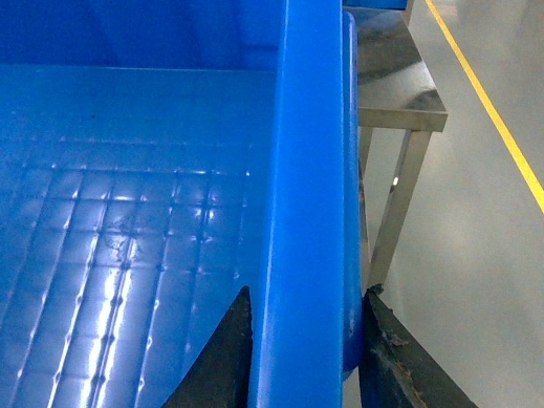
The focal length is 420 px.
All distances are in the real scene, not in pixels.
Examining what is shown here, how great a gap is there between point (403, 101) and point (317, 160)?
2.539ft

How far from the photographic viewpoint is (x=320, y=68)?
0.096 metres

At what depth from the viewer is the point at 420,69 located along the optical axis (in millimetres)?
865

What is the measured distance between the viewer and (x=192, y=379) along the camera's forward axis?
0.067 meters

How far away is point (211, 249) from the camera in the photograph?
0.247 m

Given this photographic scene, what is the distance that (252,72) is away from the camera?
0.964 ft

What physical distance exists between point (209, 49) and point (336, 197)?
0.226m

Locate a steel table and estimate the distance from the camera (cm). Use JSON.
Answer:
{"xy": [393, 77], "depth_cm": 85.8}

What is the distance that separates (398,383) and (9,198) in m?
0.277

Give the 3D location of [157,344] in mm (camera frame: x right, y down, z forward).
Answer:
(-61, 75, 223)

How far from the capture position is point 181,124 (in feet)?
0.936

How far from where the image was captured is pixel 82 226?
0.845ft

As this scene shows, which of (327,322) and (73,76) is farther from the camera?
(73,76)

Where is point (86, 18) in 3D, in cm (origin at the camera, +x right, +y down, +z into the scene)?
(-11.6, -11.6, 25.9)

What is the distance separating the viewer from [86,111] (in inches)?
11.53

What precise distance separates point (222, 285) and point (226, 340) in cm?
16.6

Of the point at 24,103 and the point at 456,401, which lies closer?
the point at 456,401
